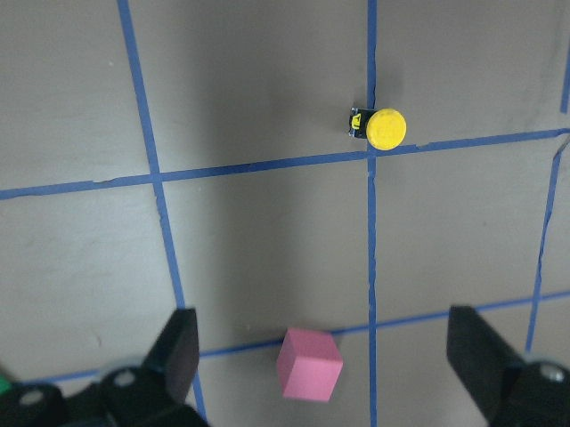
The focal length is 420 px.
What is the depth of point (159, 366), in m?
0.109
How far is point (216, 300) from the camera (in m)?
0.498
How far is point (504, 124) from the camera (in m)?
0.487
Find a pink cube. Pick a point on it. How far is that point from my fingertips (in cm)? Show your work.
Where the fingertips would meet: at (321, 312), depth: about 15.9 cm
Pink cube: at (309, 360), depth: about 48.0 cm
Ahead = object depth - fingertip depth = 48.0 - 15.9 = 32.1 cm
Right of the fingertips: about 0.9 cm
Down from the fingertips: about 13.3 cm
Distance = sqrt(ahead^2 + right^2 + down^2) = sqrt(32.1^2 + 0.9^2 + 13.3^2) = 34.8 cm
